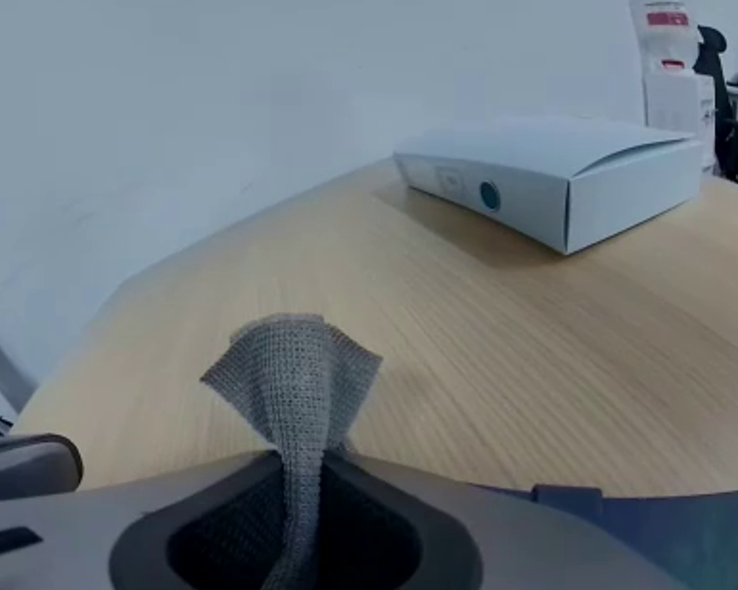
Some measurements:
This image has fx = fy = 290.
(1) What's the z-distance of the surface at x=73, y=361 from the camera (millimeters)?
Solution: 311 mm
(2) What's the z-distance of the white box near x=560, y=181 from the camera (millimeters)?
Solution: 183 mm
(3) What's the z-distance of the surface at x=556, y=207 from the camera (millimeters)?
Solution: 196 mm
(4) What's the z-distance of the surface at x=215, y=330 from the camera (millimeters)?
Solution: 266 mm
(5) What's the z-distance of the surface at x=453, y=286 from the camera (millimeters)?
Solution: 225 mm
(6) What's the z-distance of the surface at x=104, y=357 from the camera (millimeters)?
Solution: 291 mm
